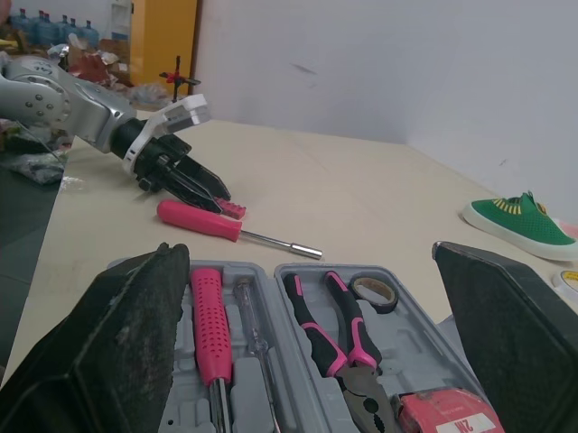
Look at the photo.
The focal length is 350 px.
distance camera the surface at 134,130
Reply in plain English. Close to 0.393 m.
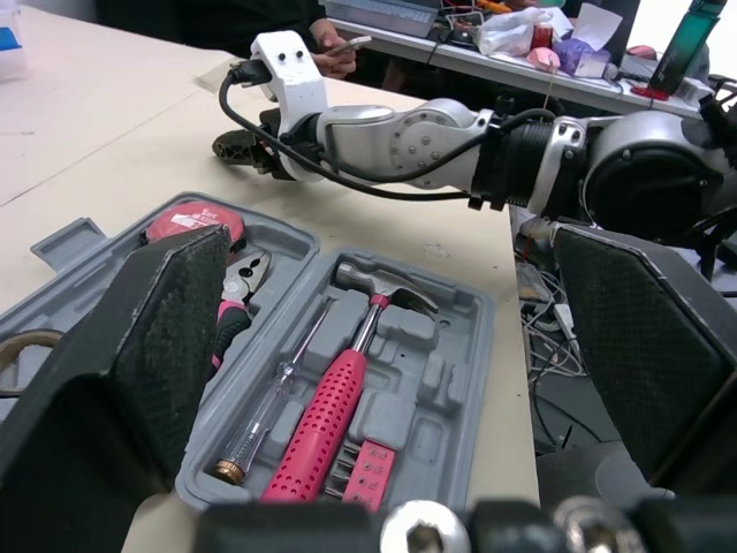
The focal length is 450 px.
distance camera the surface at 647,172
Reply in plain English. Close to 0.256 m.
